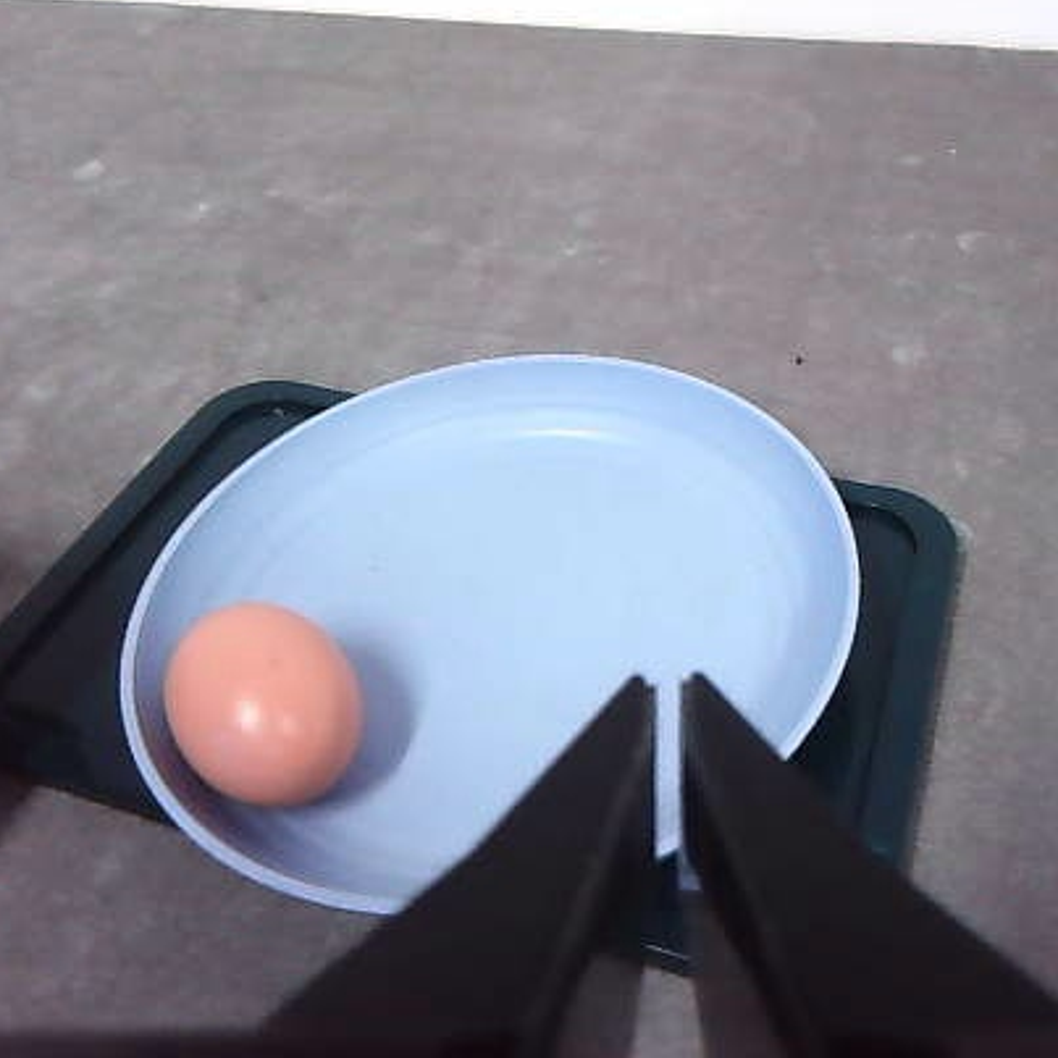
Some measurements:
The nearer to the camera, of the egg and the plate, is the egg.
The egg is approximately 4.9 cm in width.
The scene depth at the black tray is 35.3 cm.
